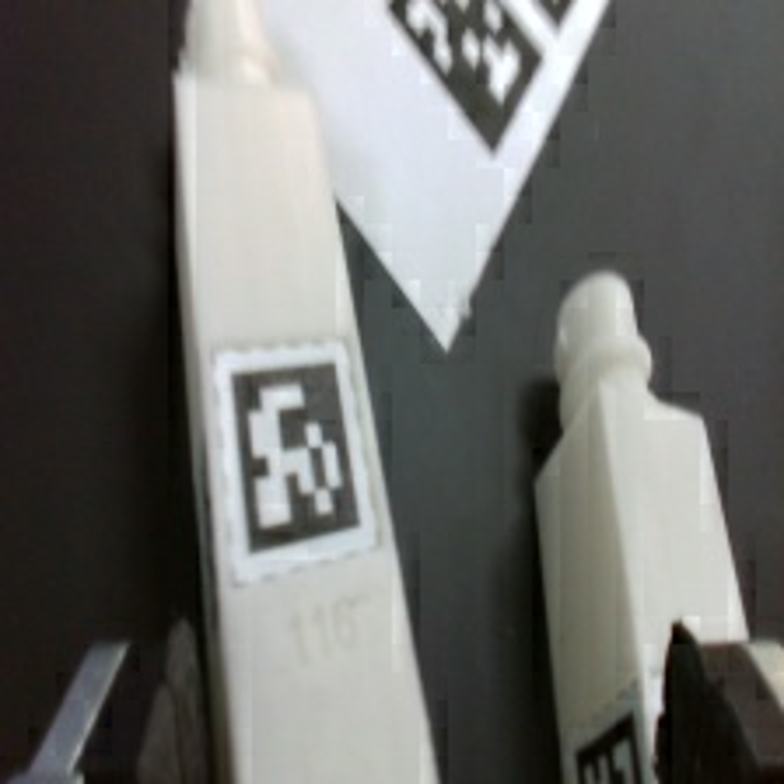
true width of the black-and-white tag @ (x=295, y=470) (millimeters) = 24
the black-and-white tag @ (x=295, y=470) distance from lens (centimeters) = 9.7
